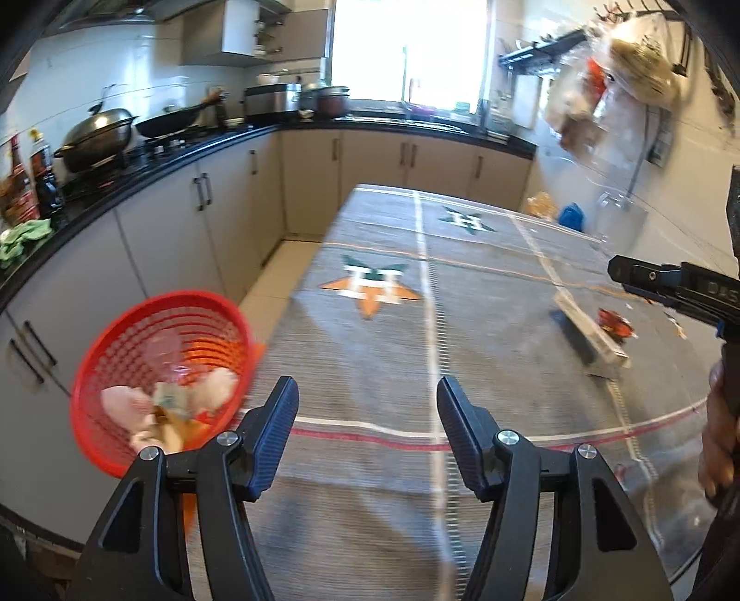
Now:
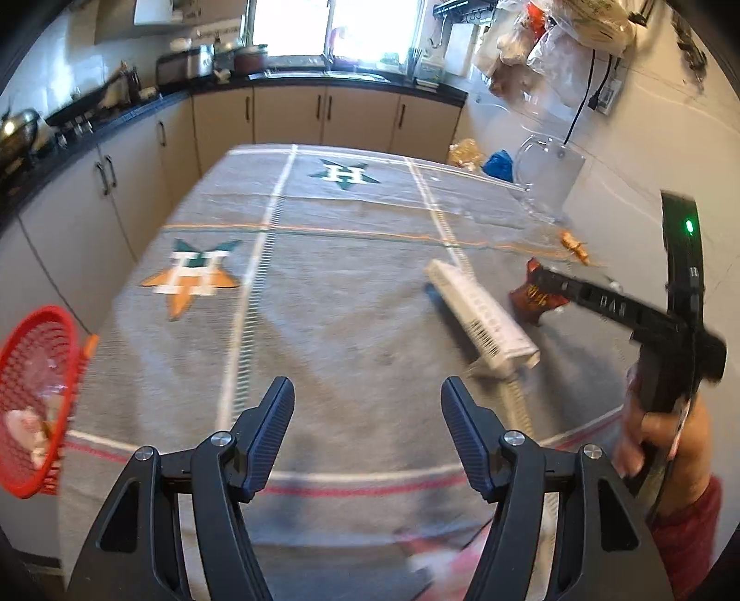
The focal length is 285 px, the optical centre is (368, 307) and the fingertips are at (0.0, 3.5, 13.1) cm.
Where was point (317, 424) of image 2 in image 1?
[505, 400]
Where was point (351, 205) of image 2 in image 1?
[482, 247]
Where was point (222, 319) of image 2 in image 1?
[414, 322]
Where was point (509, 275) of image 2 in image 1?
[601, 309]
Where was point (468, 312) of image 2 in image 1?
[589, 327]
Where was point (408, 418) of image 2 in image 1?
[558, 399]
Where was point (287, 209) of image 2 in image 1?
[434, 244]
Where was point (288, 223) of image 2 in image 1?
[441, 257]
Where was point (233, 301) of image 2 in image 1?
[420, 310]
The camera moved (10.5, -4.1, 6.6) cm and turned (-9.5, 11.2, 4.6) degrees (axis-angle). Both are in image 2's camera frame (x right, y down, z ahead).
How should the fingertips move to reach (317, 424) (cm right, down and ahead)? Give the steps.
Same point in image 1: (505, 400)
Lens distortion: too large to triangulate
Estimated depth: about 16.6 cm
Right of the camera: about -3.2 cm
Down from the camera: about 7.3 cm
Offset = (right, down, depth) - fingertips = (-3.2, 7.3, 16.6) - (0.0, 3.5, 13.1) = (-3.2, 3.8, 3.5) cm
Is that point where the fingertips would close? no
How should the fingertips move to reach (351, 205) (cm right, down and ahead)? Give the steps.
Same point in image 1: (482, 247)
Lens distortion: too large to triangulate
Estimated depth: about 34.1 cm
Right of the camera: about -2.1 cm
Down from the camera: about -12.8 cm
Offset = (right, down, depth) - fingertips = (-2.1, -12.8, 34.1) - (0.0, 3.5, 13.1) = (-2.1, -16.3, 21.0) cm
Is that point where the fingertips would close? no
